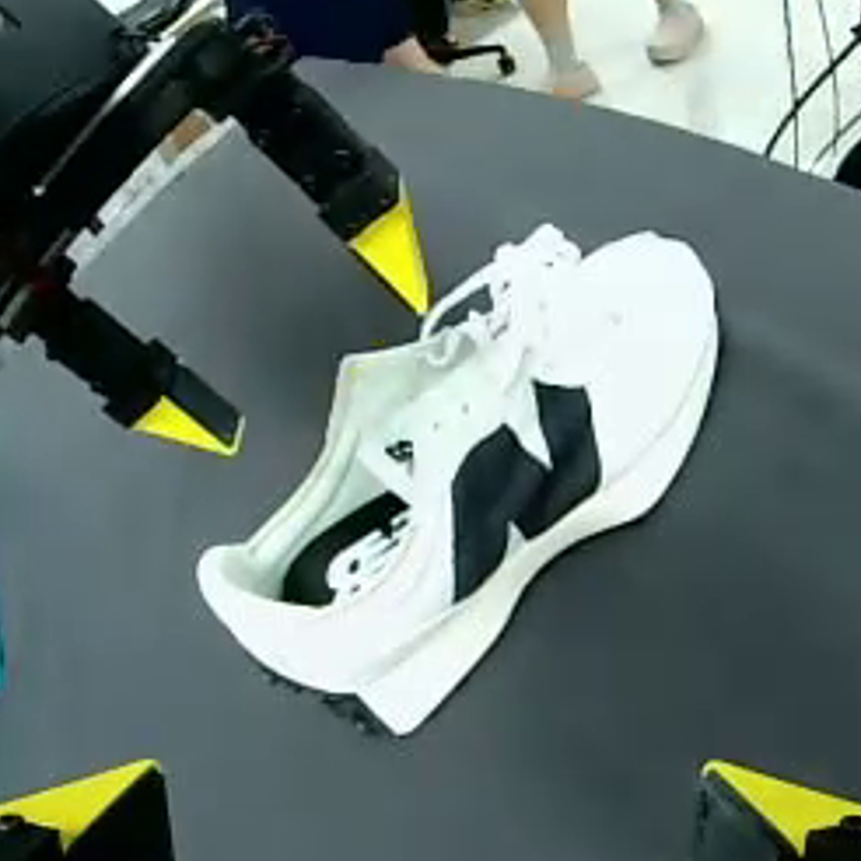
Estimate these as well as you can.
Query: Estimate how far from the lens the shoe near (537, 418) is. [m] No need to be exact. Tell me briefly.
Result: From where the picture was taken, the shoe near (537, 418) is about 0.31 meters away.
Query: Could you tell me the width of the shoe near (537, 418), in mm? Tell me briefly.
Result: The physical width of the shoe near (537, 418) comes out to 121 millimeters.
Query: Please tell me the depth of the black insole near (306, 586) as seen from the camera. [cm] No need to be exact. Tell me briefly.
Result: Measured from the camera, the black insole near (306, 586) is 34 centimeters away.
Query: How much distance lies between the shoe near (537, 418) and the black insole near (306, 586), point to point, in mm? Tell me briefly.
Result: The 3D distance between the shoe near (537, 418) and the black insole near (306, 586) comes to 130 millimeters.
